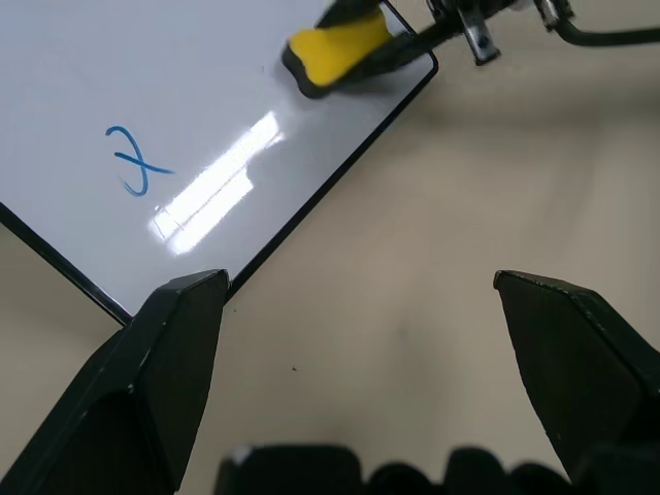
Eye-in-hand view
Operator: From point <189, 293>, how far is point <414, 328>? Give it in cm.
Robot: That's roughly 11.3 centimetres.
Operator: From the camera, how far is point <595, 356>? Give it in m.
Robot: I'd estimate 0.067 metres.
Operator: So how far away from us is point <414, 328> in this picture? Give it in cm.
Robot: 17.0 centimetres, roughly.
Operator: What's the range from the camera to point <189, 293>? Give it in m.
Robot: 0.078 metres.
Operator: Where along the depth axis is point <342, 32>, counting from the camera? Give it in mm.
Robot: Estimated at 228 millimetres.
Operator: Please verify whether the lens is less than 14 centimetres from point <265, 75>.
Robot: No.
